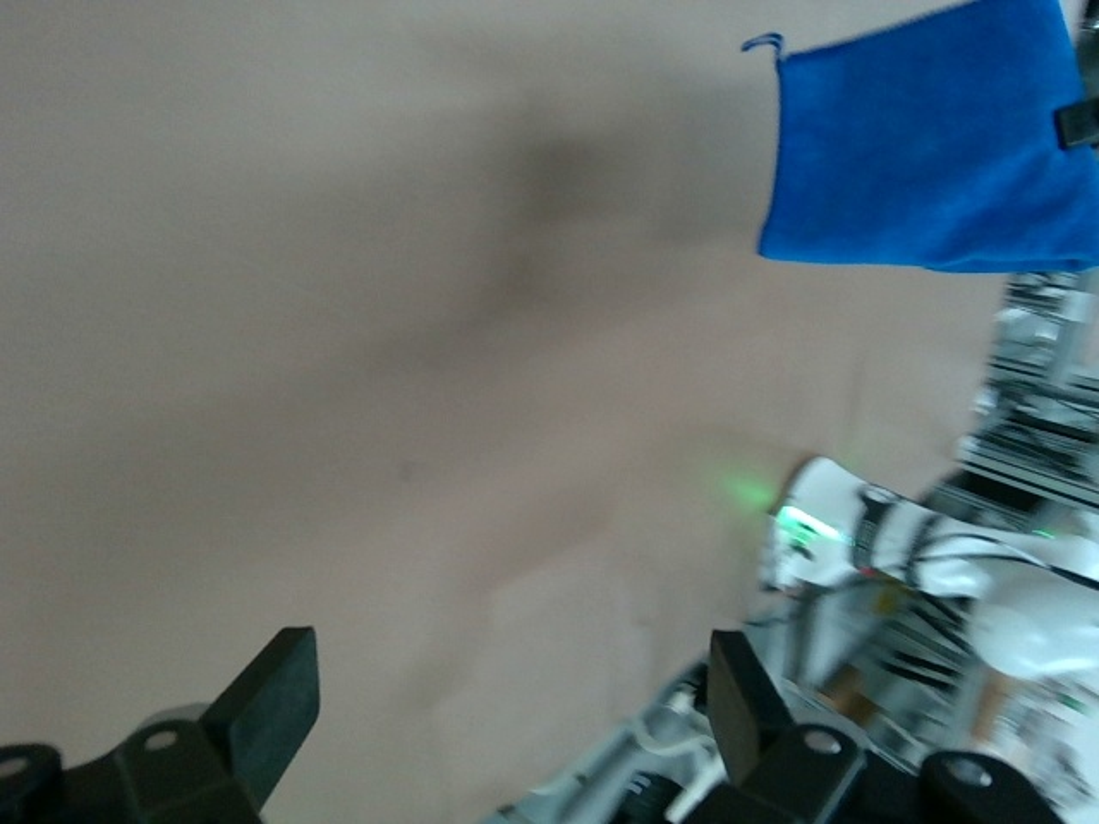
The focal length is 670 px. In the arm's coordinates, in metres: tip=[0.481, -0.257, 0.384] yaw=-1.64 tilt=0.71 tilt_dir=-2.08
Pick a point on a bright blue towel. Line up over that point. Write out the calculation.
Bright blue towel: pixel (921, 158)
Going straight down, the gripper lands at: (186, 352)
Offset right in the image ≈ 0.365 m
Offset up in the image ≈ 0.116 m
Image right, in the arm's axes = (cos(yaw), sin(yaw)) = (cos(-1.64), sin(-1.64)) = (-0.069, -0.998)
Image up, in the arm's axes = (-sin(yaw), cos(yaw)) = (0.998, -0.069)
Move = offset right × image right + offset up × image up = 0.365 × (-0.069, -0.998) + 0.116 × (0.998, -0.069) = (0.091, -0.372) m
New position = tip + move = (0.481, -0.257) + (0.091, -0.372) = (0.572, -0.629) m
Distance to move = √(0.091² + (-0.372)²) = 0.383 m
Lined up already (within 0.02 m)? 0.383 ≥ 0.02, so no
